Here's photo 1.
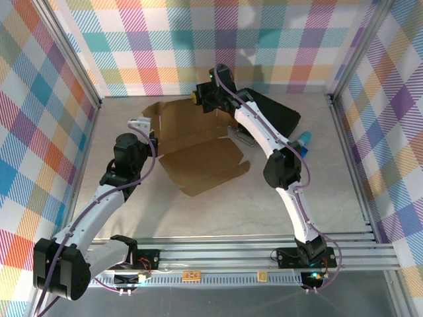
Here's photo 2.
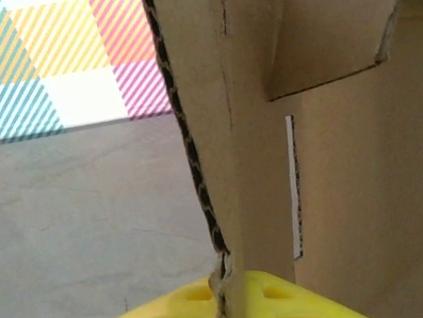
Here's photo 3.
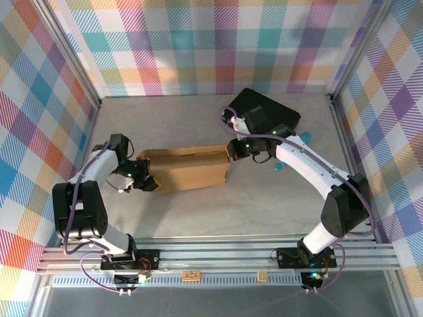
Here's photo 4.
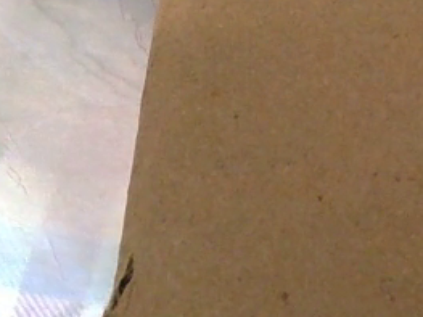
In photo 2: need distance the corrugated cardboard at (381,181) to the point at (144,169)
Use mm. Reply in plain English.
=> The estimated distance from the point at (144,169) to the corrugated cardboard at (381,181) is 340 mm.
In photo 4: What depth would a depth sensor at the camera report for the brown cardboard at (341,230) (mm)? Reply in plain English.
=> The distance from the camera to the brown cardboard at (341,230) comes out to 63 mm.
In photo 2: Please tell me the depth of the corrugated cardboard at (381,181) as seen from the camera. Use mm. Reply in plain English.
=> The range from the camera to the corrugated cardboard at (381,181) is 183 mm.
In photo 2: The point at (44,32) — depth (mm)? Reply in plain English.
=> Looking through the camera, the point at (44,32) is about 477 mm away.
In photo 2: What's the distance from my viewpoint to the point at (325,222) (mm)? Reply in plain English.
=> From where the picture was taken, the point at (325,222) is about 157 mm away.
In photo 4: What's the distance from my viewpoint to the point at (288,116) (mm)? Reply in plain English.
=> In camera coordinates, the point at (288,116) has a depth of 68 mm.
